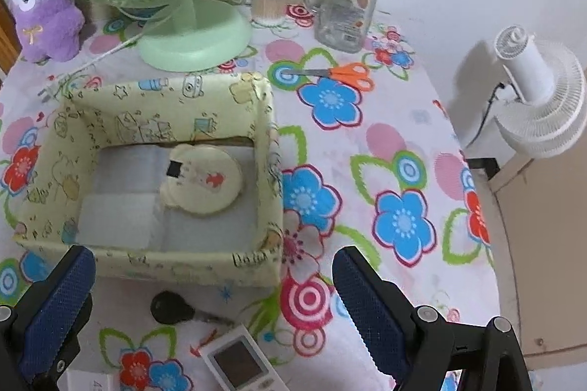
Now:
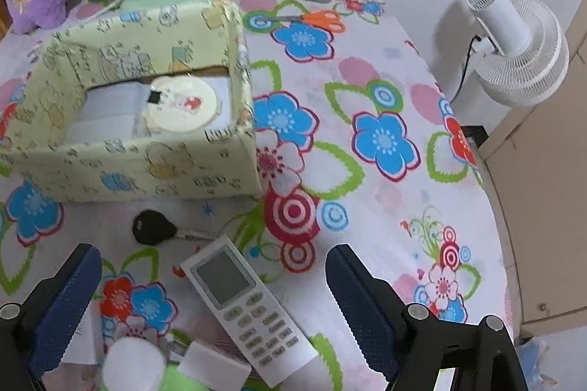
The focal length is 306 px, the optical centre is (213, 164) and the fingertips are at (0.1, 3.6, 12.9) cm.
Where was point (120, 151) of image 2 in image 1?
[143, 265]
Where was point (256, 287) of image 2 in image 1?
[268, 374]
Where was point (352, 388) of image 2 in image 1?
out of view
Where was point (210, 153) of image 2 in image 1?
[235, 270]
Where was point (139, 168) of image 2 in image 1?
[162, 273]
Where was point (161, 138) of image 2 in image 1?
[186, 255]
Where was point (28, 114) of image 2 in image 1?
[42, 194]
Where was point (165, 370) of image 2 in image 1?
out of view
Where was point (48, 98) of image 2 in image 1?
[61, 171]
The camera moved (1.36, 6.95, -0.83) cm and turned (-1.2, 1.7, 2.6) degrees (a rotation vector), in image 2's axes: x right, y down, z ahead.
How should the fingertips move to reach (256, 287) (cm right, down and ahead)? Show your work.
Match in image 1: (268, 374)
Lens distortion: too large to triangulate
Estimated depth ≈ 21.1 cm
Right of the camera ≈ 3.2 cm
Down from the camera ≈ 9.1 cm
From the fingertips = (right, down, depth) - fingertips = (3.2, 9.1, 21.1) - (0.1, 3.6, 12.9) = (3.1, 5.5, 8.2) cm
Between the fingers? no
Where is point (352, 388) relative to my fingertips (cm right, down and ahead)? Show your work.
Match in image 1: out of view, so can't triangulate
Estimated depth ≈ 17.6 cm
Right of the camera ≈ 11.2 cm
Down from the camera ≈ 17.9 cm
From the fingertips = (right, down, depth) - fingertips = (11.2, 17.9, 17.6) - (0.1, 3.6, 12.9) = (11.1, 14.3, 4.7) cm
Between the fingers? no
